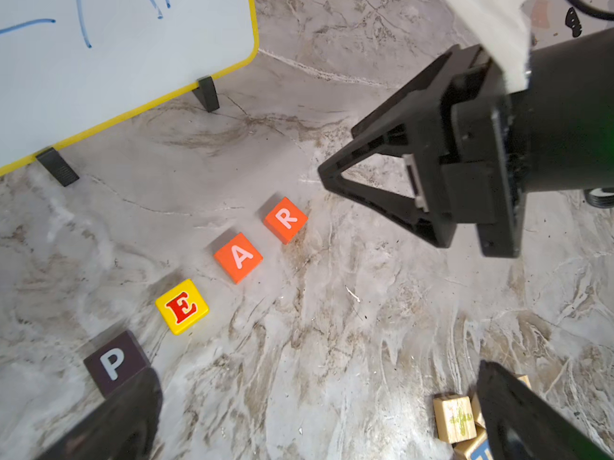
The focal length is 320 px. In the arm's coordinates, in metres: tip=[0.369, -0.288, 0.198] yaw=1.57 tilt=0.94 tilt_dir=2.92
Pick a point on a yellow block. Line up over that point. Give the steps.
Yellow block: pixel (455, 421)
Going straight down, the gripper lands at: (258, 368)
Offset right in the image ≈ 0.169 m
Offset up in the image ≈ -0.039 m
Image right, in the arm's axes = (cos(yaw), sin(yaw)) = (cos(1.57), sin(1.57)) = (0.001, 1.000)
Image up, in the arm's axes = (-sin(yaw), cos(yaw)) = (-1.000, 0.001)
Move = offset right × image right + offset up × image up = 0.169 × (0.001, 1.000) + (-0.039) × (-1.000, 0.001) = (0.039, 0.169) m
Target = tip + move = (0.369, -0.288) + (0.039, 0.169) = (0.408, -0.119) m
Distance to move = √(0.039² + 0.169²) = 0.173 m
Already lined up (within 0.02 m)? 0.173 ≥ 0.02, so no
